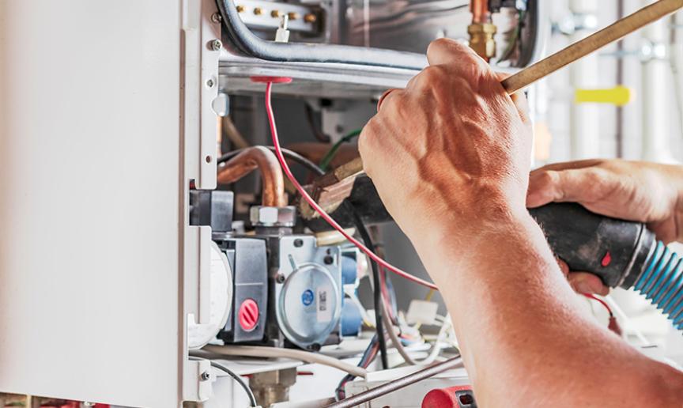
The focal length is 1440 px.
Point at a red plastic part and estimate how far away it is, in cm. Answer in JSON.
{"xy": [271, 80], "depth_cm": 95.8}
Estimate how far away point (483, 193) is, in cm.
77.1
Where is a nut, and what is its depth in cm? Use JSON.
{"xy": [273, 216], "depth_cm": 99.4}
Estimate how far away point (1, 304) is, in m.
0.915
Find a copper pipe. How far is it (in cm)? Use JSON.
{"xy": [265, 169], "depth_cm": 100.5}
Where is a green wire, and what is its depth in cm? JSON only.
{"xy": [337, 148], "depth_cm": 116.3}
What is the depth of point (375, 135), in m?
0.810
